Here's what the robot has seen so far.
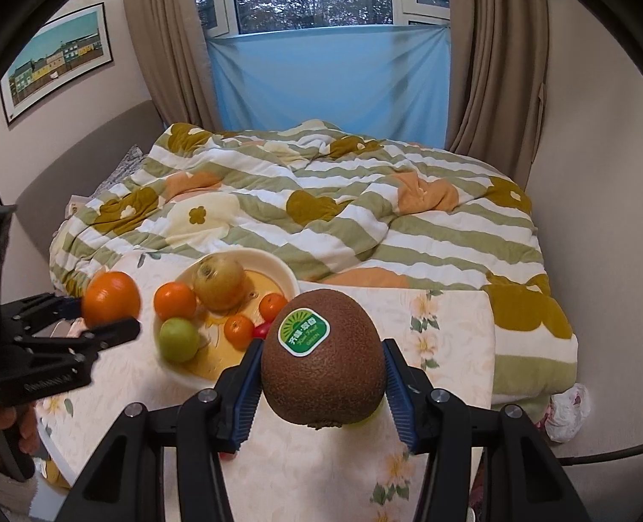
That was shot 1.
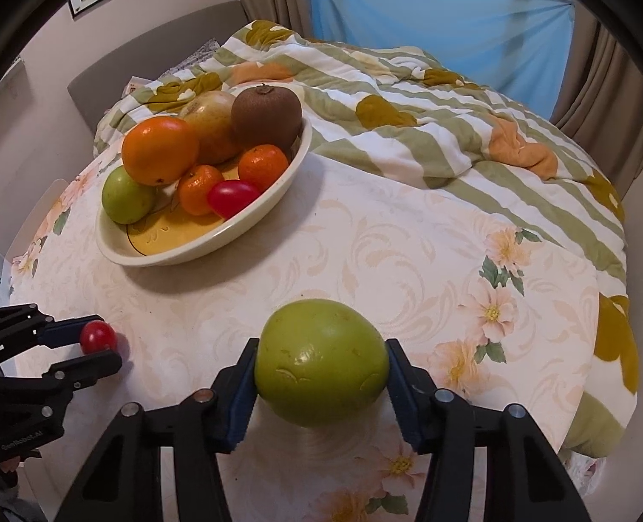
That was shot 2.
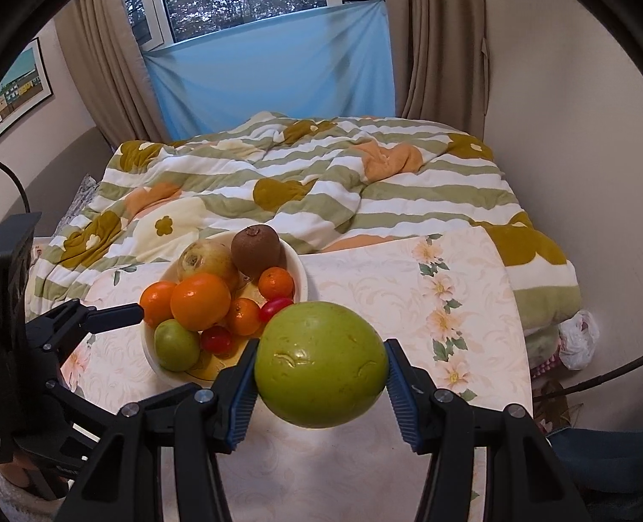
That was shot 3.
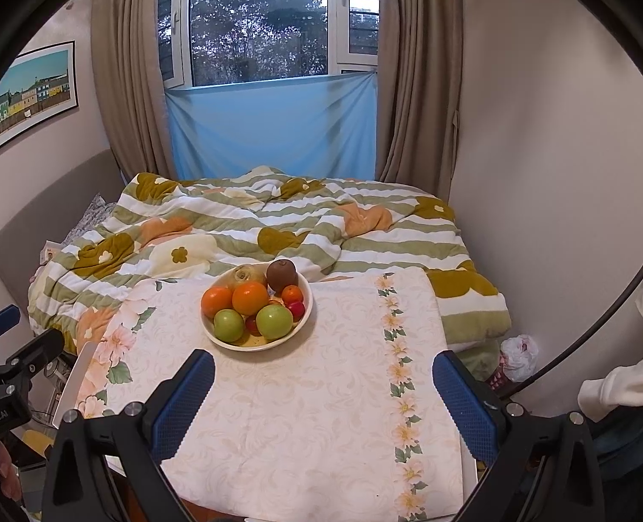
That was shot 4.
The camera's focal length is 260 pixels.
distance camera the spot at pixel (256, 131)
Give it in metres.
about 1.438 metres
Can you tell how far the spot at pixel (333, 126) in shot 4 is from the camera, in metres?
about 1.426 metres
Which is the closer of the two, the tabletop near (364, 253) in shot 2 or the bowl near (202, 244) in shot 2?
the bowl
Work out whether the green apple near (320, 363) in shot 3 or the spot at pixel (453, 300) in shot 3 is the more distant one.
the spot at pixel (453, 300) in shot 3
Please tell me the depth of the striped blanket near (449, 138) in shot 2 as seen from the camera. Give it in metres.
about 0.431 metres
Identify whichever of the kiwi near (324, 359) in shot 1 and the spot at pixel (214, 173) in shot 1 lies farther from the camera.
the spot at pixel (214, 173) in shot 1
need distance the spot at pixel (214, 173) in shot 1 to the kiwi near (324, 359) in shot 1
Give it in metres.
about 0.957 metres
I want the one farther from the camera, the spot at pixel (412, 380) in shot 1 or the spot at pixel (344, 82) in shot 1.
the spot at pixel (344, 82) in shot 1
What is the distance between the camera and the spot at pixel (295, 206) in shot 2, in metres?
about 0.183 metres
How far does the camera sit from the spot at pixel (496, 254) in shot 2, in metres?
about 0.152 metres
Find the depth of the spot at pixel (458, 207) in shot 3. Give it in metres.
about 0.605 metres
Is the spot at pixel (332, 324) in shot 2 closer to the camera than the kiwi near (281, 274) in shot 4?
yes
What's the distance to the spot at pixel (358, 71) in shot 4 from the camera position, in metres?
about 1.204 metres
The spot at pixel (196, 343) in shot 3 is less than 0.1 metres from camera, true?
no
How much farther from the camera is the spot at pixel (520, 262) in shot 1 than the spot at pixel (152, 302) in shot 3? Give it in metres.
0.324 metres
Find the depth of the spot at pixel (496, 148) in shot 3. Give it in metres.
about 0.894 metres
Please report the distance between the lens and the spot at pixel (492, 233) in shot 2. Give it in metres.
about 0.163 metres
